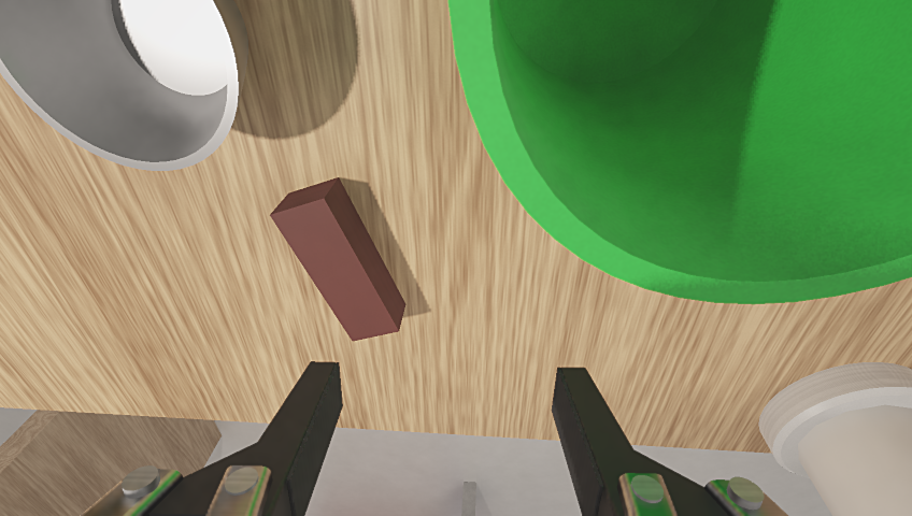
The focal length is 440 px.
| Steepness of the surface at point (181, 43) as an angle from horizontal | 0° |
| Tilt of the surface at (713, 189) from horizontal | 90° |
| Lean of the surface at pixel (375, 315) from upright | 90° |
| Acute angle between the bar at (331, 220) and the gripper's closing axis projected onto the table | 69° |
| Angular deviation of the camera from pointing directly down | 35° |
